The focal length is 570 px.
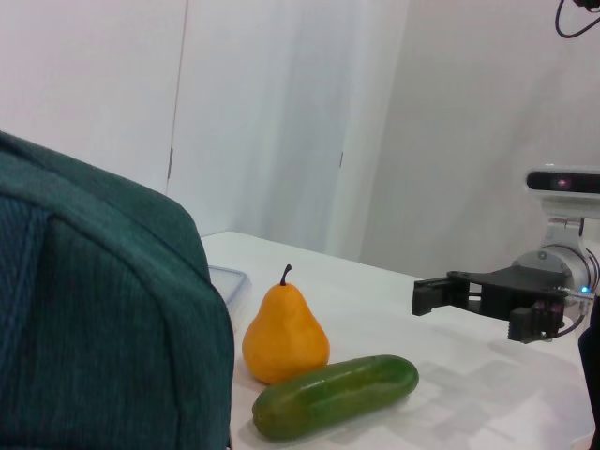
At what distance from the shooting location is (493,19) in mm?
1494

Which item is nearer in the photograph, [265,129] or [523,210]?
[265,129]

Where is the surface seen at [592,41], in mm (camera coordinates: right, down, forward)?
(746, -466, 1442)

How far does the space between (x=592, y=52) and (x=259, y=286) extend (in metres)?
1.206

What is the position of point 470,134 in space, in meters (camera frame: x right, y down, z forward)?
(0.472, -0.250, 1.539)

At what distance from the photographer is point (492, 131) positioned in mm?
1526

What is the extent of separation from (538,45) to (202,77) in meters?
1.045

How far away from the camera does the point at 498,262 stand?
5.055 feet

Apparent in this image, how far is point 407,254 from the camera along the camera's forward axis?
1.584 m

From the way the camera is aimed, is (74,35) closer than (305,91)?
Yes

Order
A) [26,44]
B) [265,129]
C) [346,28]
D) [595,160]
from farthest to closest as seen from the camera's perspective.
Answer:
[595,160], [346,28], [265,129], [26,44]

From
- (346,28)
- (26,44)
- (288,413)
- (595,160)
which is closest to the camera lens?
(288,413)

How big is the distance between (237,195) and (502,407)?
0.602 m

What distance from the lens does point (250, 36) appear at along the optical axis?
0.889 metres

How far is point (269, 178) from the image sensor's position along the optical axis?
3.488ft

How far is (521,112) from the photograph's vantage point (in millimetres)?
1505

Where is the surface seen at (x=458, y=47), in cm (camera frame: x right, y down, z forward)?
(43.6, -47.8, 152.5)

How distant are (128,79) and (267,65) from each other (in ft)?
1.091

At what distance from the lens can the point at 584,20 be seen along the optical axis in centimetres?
144.4

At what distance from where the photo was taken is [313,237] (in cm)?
133.5

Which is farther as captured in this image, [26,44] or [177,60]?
[177,60]

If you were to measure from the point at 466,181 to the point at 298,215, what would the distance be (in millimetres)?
567

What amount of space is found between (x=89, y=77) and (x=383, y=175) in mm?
1091
